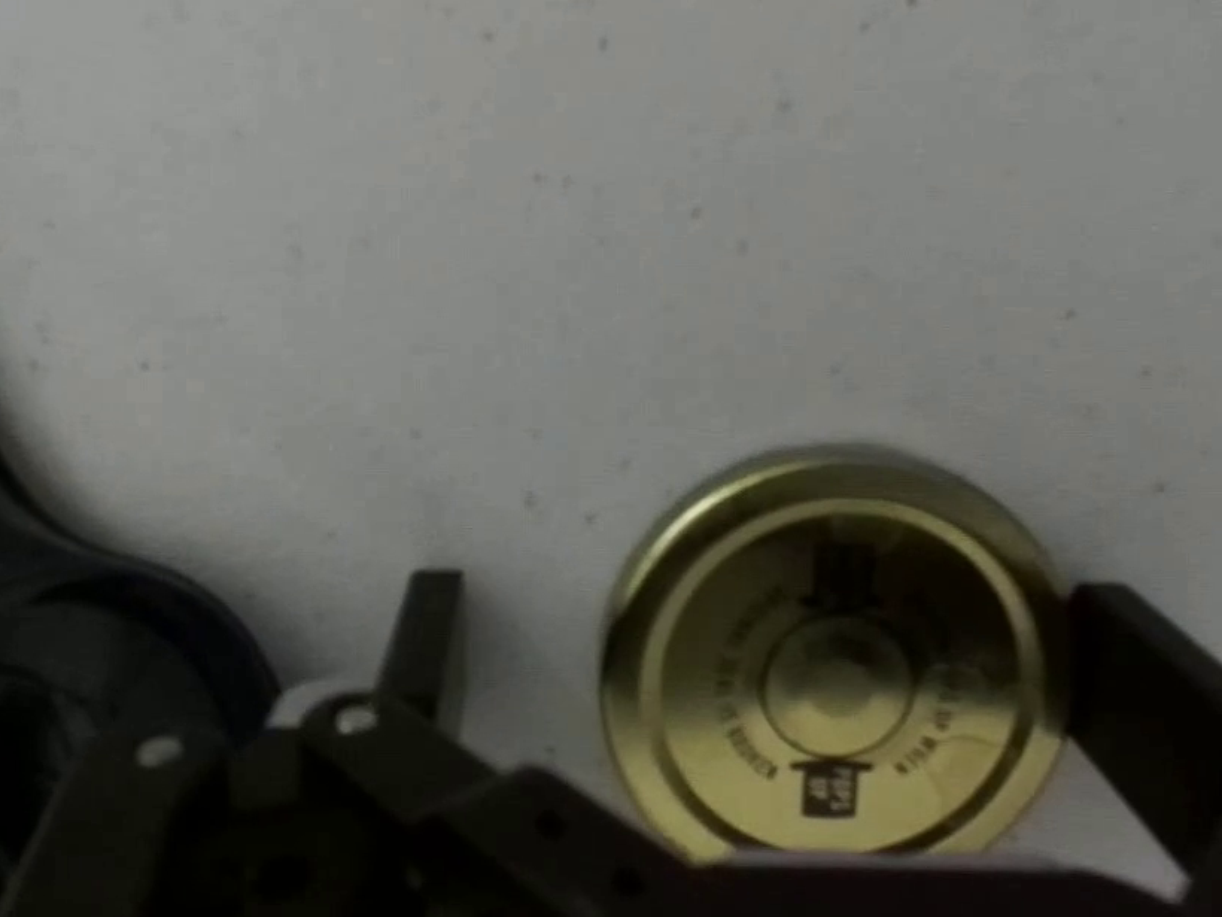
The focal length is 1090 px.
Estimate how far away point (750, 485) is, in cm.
15.2
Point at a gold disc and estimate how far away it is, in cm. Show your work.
Location: (836, 662)
Edge pixels: (605, 659), (1061, 643)
Size in the image = √((1061 - 605)² + (659 - 643)²) = 456 px
Real size ≈ 6.5 cm
Distance = focal length × real size / size in the image = 1090 × 6.5 / 456 = 15.5 cm
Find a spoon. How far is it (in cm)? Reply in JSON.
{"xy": [87, 644], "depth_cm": 14.1}
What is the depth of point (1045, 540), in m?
0.16
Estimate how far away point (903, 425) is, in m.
0.15
